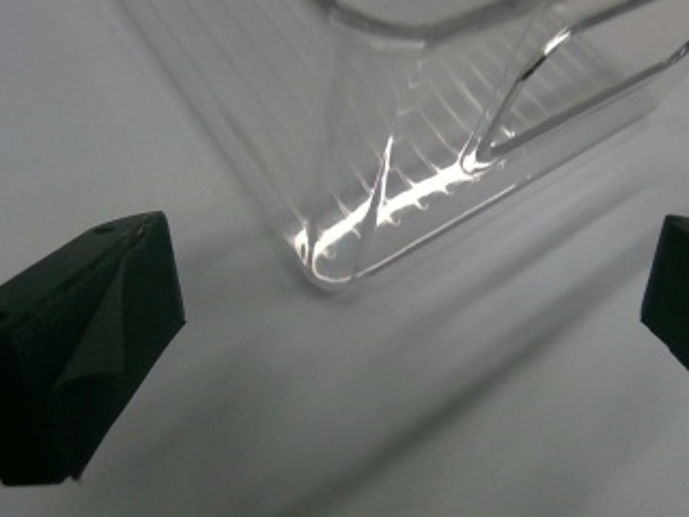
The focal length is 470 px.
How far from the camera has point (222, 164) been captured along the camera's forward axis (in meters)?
0.135

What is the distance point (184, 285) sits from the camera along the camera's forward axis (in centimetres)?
11.7

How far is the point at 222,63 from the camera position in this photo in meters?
0.154

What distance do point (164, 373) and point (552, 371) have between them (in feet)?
0.310

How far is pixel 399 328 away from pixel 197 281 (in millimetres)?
51

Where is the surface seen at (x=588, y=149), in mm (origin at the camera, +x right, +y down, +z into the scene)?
(86, -38, 156)

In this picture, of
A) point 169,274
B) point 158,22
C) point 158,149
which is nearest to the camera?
point 169,274

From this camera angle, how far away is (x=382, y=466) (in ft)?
0.338

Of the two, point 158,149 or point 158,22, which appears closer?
point 158,149

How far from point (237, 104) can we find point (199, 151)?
2.1cm

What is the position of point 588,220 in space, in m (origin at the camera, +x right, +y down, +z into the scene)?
(0.078, -0.012, 0.142)

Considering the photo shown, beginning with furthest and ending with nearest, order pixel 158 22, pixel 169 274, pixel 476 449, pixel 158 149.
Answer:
pixel 158 22, pixel 158 149, pixel 476 449, pixel 169 274

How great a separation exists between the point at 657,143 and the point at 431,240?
0.104 metres

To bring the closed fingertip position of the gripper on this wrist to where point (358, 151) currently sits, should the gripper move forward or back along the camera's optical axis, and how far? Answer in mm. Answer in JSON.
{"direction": "forward", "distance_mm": 37}

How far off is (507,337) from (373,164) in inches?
2.50

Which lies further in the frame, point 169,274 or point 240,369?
point 240,369

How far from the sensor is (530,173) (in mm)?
147

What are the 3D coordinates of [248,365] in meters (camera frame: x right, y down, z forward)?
(-0.022, 0.025, 0.110)

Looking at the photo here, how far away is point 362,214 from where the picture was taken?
13.3 cm

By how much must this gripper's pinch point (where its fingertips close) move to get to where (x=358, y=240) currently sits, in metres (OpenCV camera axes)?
(-0.011, 0.000, 0.022)

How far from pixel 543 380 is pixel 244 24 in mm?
148

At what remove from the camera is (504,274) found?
129mm

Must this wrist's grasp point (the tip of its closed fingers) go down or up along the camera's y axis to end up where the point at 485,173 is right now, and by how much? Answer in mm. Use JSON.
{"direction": "up", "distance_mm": 23}

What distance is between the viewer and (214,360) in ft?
0.360

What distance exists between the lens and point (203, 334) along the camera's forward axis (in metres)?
0.112

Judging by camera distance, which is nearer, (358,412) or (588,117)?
(358,412)

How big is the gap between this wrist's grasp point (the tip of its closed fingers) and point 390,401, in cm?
3.9
